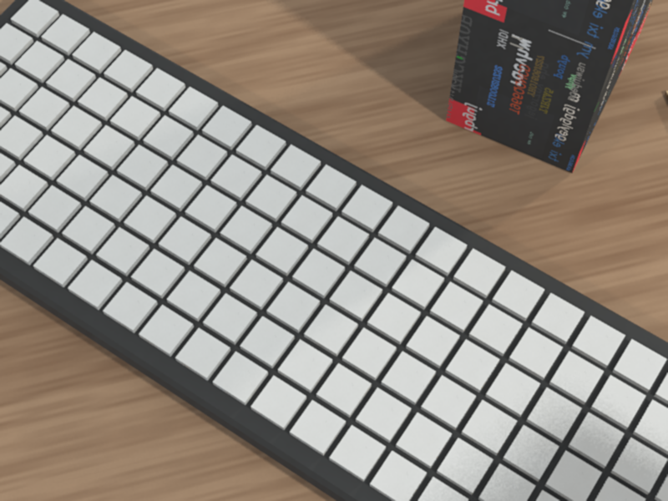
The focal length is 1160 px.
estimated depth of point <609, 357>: 0.474 m.
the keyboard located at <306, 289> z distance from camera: 0.491 m.
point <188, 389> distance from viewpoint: 0.471 m.
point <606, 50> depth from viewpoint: 0.455 m.
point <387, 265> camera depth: 0.493 m.
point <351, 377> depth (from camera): 0.470 m.
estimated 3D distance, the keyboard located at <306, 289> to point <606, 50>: 0.157 m.
